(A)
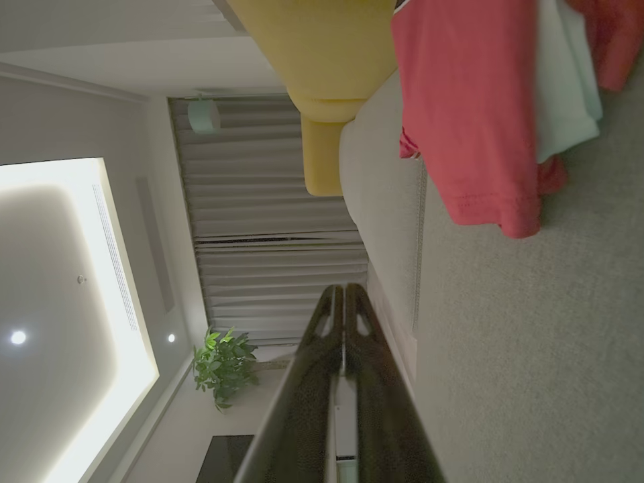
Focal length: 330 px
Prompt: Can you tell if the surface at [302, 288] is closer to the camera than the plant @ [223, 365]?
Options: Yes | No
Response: No

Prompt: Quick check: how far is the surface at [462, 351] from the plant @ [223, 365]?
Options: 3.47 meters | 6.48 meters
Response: 3.47 meters

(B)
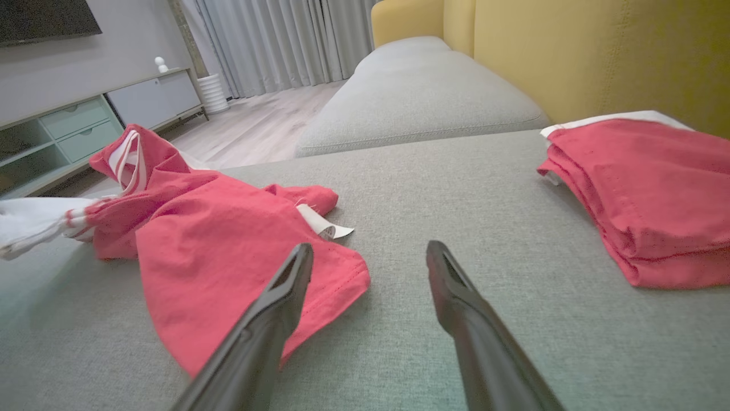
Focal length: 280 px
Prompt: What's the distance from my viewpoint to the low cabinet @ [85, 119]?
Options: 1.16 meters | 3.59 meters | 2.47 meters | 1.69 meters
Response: 1.69 meters

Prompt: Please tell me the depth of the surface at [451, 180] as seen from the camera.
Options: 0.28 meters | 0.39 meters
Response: 0.28 meters

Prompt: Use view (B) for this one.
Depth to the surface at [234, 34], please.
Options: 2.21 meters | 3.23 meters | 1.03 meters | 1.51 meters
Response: 3.23 meters

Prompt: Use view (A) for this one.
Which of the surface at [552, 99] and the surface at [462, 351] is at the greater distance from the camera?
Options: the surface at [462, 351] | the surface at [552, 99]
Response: the surface at [462, 351]

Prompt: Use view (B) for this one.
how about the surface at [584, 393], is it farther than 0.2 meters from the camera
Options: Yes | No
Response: No

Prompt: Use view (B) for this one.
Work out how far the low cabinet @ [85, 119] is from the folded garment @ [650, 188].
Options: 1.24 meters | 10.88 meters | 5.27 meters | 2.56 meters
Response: 2.56 meters

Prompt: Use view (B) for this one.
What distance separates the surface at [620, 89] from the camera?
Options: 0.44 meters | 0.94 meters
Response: 0.44 meters

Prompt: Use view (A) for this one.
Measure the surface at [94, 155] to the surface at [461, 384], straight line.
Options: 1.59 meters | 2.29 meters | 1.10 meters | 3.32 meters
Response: 3.32 meters

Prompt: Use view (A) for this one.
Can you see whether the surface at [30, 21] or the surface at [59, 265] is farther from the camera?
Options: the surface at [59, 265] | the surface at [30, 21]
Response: the surface at [59, 265]

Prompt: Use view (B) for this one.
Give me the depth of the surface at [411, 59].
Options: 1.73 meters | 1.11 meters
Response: 1.11 meters

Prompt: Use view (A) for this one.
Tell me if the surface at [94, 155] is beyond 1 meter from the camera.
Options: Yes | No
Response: Yes

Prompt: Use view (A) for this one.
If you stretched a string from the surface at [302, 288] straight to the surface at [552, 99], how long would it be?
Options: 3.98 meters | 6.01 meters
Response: 3.98 meters

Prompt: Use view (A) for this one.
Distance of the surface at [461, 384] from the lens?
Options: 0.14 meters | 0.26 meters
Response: 0.26 meters

